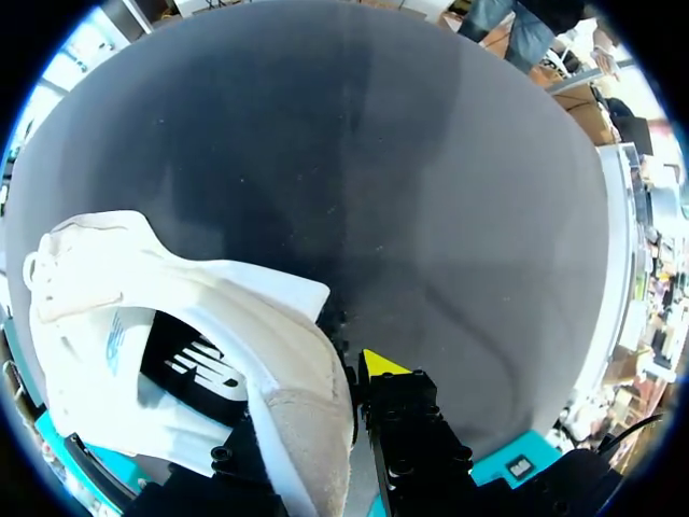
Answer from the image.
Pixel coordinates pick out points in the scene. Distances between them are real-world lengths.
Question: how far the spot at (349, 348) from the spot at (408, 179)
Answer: 13.1 cm

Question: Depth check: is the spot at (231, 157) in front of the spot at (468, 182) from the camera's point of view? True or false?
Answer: true

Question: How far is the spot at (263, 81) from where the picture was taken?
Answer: 12.6 cm

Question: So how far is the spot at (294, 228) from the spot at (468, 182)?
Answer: 14.5 cm

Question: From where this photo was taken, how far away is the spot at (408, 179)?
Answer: 15.3 cm

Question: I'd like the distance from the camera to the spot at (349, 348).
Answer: 16.1 cm

